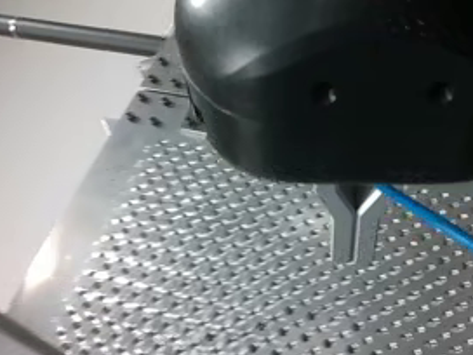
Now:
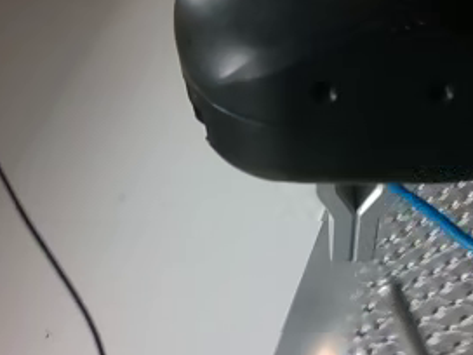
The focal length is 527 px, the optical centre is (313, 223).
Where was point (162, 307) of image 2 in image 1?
out of view
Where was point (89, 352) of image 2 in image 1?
out of view
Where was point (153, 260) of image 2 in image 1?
out of view
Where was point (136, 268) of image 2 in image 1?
out of view
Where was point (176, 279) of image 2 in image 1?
out of view
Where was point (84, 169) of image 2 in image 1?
out of view
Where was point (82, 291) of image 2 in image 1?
out of view
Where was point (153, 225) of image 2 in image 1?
out of view
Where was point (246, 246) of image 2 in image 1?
out of view
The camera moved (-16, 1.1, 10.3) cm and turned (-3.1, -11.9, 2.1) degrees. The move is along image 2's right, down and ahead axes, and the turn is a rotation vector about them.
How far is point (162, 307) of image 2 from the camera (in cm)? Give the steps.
Same point in image 1: out of view, so can't triangulate
Depth ≈ 46.5 cm
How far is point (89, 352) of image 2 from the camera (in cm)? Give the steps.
Same point in image 1: out of view, so can't triangulate
Depth ≈ 48.6 cm
